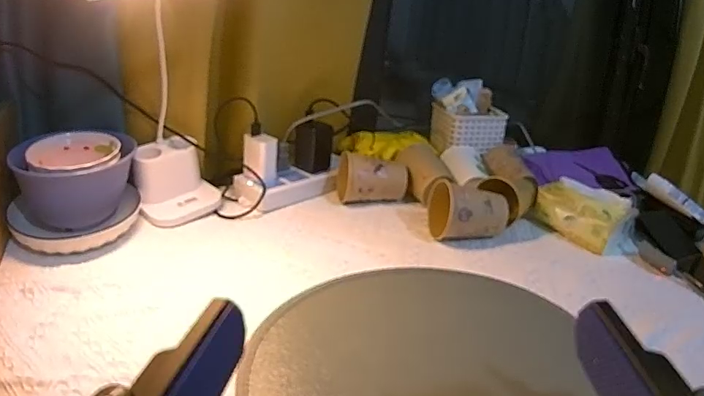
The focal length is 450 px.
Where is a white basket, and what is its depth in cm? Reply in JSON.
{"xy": [480, 133], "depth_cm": 68.4}
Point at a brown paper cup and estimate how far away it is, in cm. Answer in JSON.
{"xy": [460, 209], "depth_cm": 50.5}
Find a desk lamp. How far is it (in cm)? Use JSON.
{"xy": [175, 196], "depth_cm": 50.7}
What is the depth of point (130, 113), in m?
0.476
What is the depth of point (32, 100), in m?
0.416
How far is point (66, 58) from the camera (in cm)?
41.1
